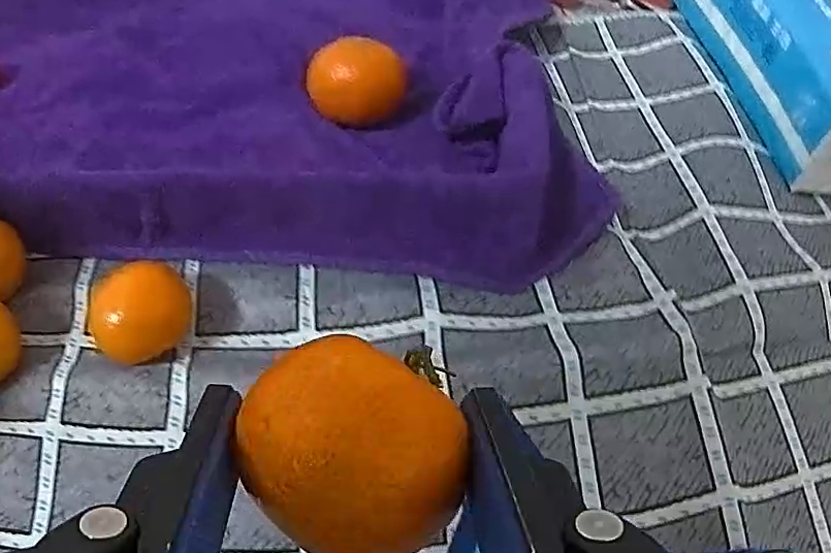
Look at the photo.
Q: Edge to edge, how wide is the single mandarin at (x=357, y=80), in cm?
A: 4.4 cm.
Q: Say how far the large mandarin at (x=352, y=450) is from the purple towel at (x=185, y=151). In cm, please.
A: 19.8 cm.
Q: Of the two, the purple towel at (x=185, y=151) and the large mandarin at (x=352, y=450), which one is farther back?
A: The purple towel.
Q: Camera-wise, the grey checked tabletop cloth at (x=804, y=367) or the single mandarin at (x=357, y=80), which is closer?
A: The grey checked tabletop cloth.
